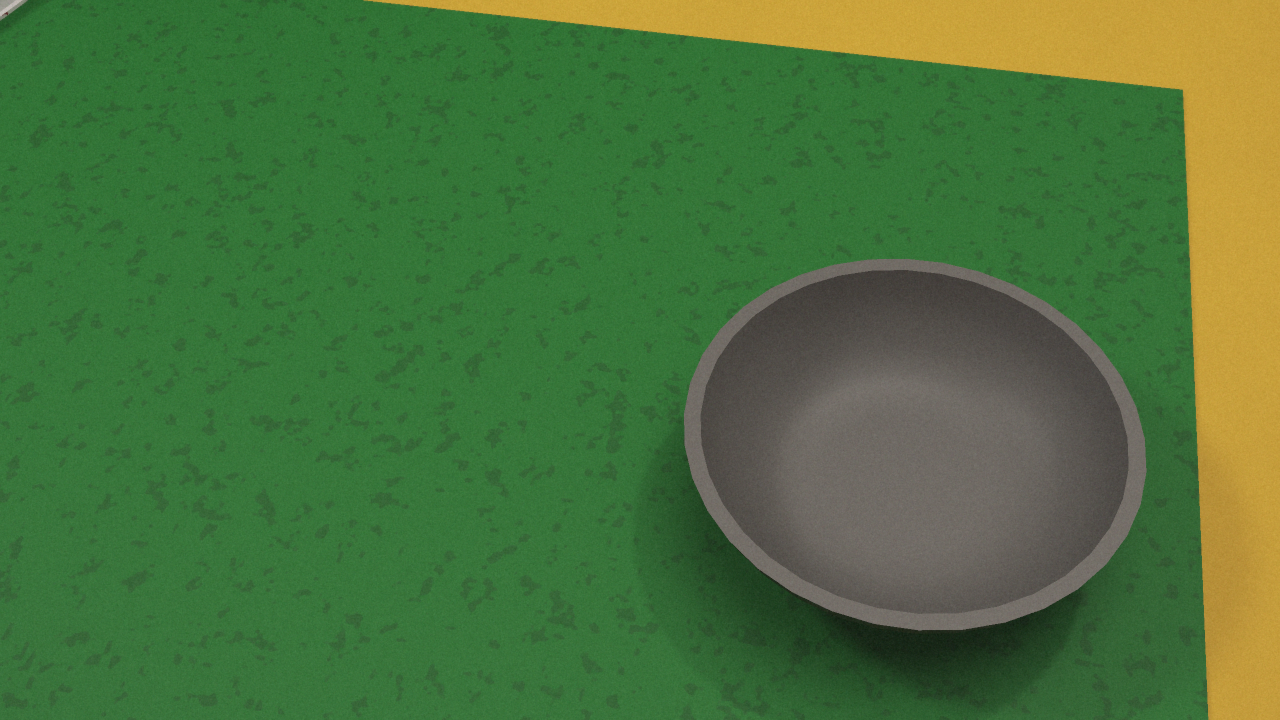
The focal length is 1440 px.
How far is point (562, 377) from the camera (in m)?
0.296
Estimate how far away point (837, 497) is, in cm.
27.1
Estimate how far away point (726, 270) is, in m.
0.313
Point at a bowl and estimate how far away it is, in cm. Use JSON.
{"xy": [914, 445], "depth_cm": 27.8}
